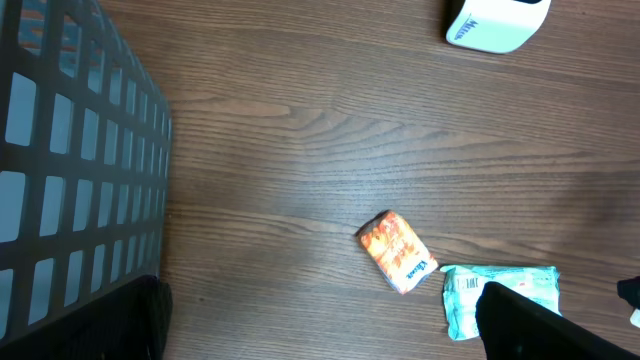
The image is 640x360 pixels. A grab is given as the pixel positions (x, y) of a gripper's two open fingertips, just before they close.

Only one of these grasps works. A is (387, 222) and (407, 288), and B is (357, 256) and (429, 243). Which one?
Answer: B

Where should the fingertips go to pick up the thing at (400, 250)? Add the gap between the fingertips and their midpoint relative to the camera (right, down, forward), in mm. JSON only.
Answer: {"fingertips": [[368, 271], [419, 230]], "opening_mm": 74, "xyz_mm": [81, 77, 360]}

